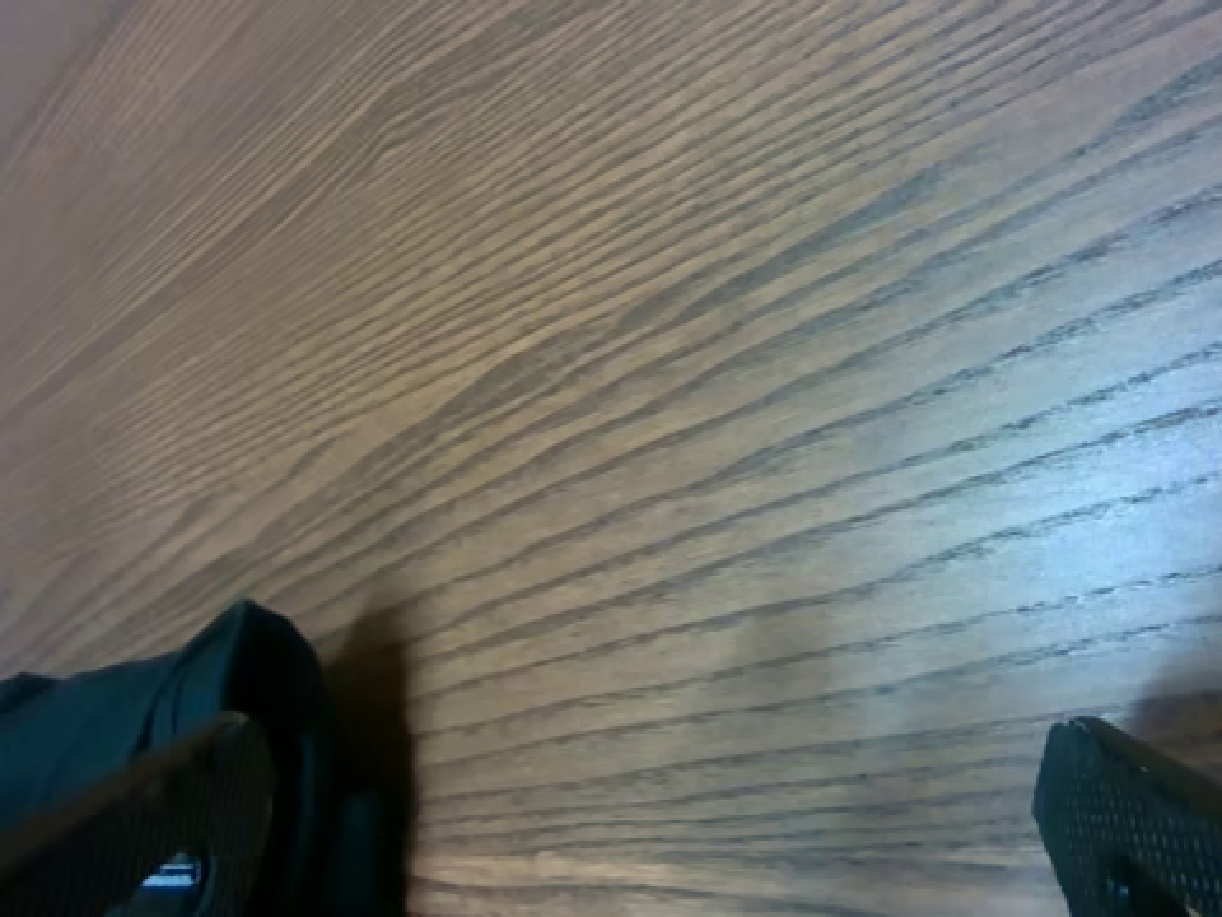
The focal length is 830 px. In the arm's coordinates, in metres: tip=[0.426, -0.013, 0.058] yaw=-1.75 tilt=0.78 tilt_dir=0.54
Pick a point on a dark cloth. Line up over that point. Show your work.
Dark cloth: at (42, 734)
Going straight down, the gripper lands at: (859, 685)
Error right in the picture ~ -0.221 m
Error up in the picture ~ -0.027 m
Picture right, in the arm's axes = (cos(yaw), sin(yaw)) = (cos(-1.75), sin(-1.75)) = (-0.178, -0.984)
Picture up, in the arm's axes = (-sin(yaw), cos(yaw)) = (0.984, -0.178)
Move = error right * picture right + error up * picture up = -0.221 * (-0.178, -0.984) + (-0.027) * (0.984, -0.178) = (0.013, 0.222) m
Target = tip + move = (0.426, -0.013) + (0.013, 0.222) = (0.439, 0.209) m
Length of the move = sqrt(0.013**2 + 0.222**2) = 0.222 m
Lined up before the move (within 0.02 m)? 0.222 >= 0.02, so no
